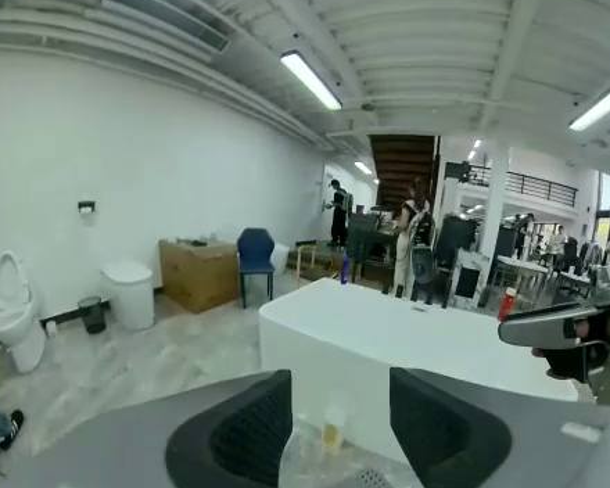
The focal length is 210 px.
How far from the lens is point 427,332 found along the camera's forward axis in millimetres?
786

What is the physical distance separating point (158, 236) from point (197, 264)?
0.799 metres

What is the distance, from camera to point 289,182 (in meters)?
4.056

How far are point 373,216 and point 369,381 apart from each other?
10.444 ft

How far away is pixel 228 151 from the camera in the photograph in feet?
9.287

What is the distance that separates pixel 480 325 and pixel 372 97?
109.62 inches

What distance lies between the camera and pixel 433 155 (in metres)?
3.446

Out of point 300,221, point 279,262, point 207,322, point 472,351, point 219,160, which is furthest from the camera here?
point 300,221

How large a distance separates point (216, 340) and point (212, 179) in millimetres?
2052

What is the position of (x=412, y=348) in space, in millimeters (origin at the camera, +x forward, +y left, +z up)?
(674, -406, -405)

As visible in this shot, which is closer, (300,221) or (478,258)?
(478,258)

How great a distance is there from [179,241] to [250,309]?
112.2 cm

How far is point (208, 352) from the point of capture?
139.1cm

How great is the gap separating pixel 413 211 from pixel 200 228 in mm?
2675

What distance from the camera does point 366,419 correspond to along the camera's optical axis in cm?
69.1

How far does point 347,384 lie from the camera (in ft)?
2.383

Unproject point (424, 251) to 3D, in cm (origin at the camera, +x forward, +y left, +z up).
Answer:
(212.7, -135.5, -6.7)

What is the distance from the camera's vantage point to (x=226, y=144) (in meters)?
2.798

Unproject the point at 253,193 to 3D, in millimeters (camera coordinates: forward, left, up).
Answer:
(3358, 834, 808)

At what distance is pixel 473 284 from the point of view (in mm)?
2273

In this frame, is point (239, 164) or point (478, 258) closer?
point (478, 258)

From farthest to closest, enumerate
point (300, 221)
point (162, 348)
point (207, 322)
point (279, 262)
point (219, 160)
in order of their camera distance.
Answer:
point (300, 221), point (279, 262), point (219, 160), point (207, 322), point (162, 348)

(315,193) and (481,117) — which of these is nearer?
(481,117)
